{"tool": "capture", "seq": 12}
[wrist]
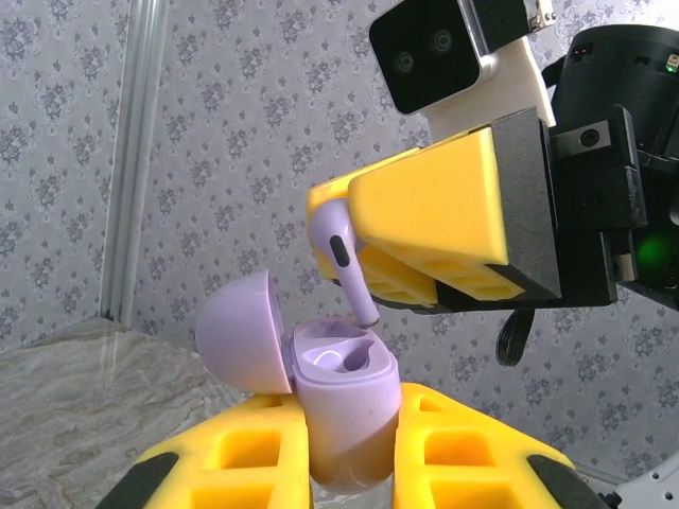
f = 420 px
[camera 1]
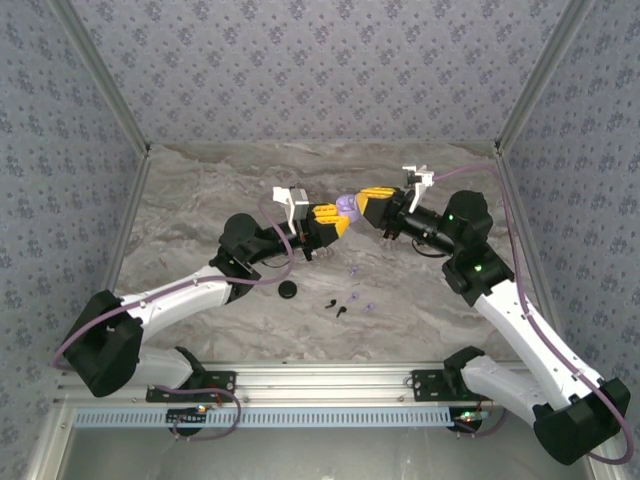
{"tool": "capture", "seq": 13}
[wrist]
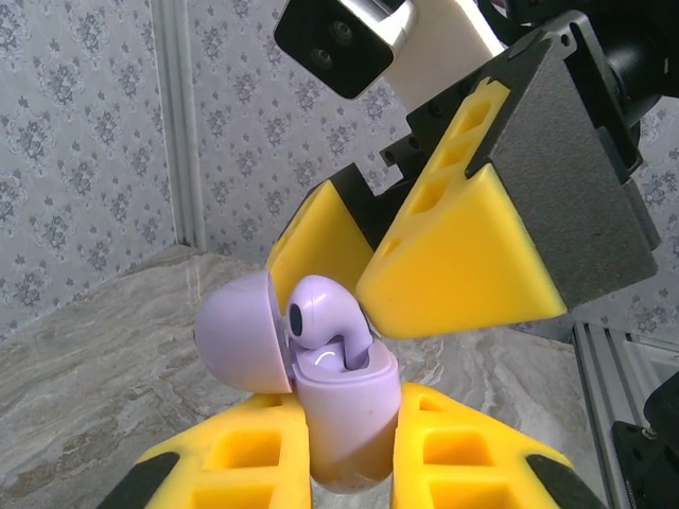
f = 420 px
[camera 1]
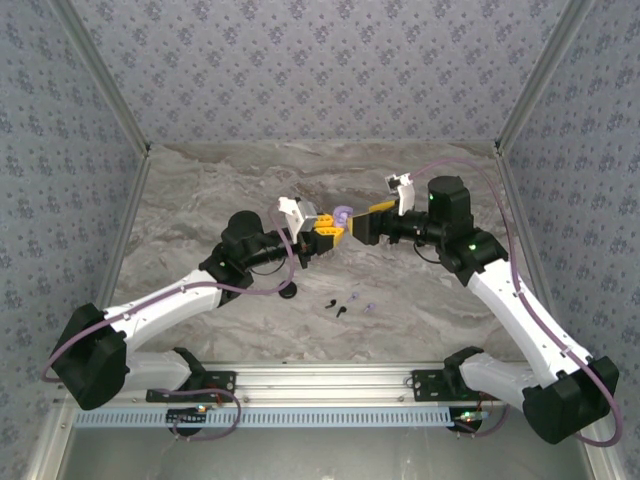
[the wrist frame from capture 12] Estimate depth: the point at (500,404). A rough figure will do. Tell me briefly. Roughly 675 mm from the viewpoint.
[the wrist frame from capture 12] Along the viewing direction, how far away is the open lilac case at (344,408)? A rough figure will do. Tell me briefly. 80 mm or so.
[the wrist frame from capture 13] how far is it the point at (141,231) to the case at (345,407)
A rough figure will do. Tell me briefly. About 771 mm, straight-line.
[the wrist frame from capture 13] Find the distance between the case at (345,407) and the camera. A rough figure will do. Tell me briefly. Looks like 76 mm.
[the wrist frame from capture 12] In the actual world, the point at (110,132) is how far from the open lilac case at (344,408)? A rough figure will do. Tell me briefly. About 770 mm apart.
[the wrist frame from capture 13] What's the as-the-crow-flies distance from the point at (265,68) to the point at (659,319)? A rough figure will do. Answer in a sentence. My estimate is 727 mm.
